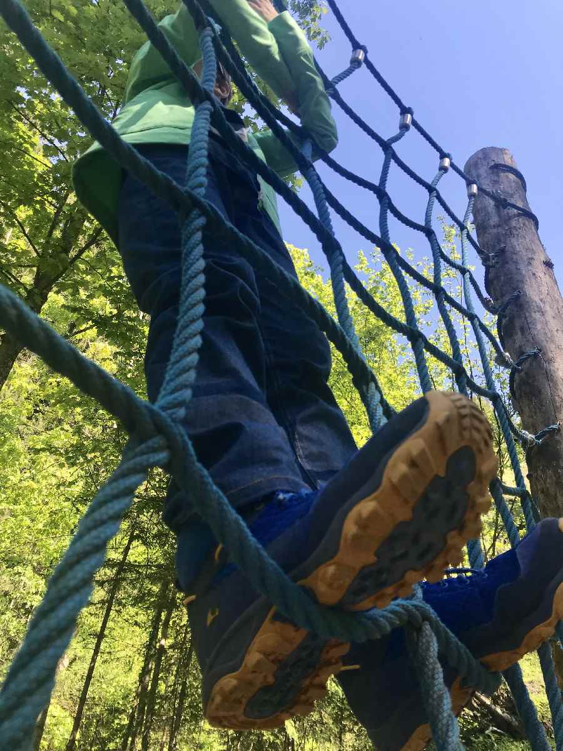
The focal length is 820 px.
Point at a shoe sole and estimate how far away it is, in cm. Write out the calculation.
Position in the image: (358, 556)
Opposite edges: (232, 728), (481, 412)
Apparent size = √((481 − 232)² + (728 − 412)²) = 402 px
True size ≈ 19.6 cm
Distance = focal length × true size ÷ apparent size = 820 × 19.6 ÷ 402 = 40.0 cm
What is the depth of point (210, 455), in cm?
47.6
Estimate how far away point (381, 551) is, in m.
0.394
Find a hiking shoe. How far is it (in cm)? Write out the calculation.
Position in the image: (341, 559)
Opposite edges: (203, 705), (480, 412)
Apparent size = √((480 − 203)² + (705 − 412)²) = 403 px
True size ≈ 19.9 cm
Distance = focal length × true size ÷ apparent size = 820 × 19.9 ÷ 403 = 40.5 cm
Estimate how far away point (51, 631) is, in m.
0.320
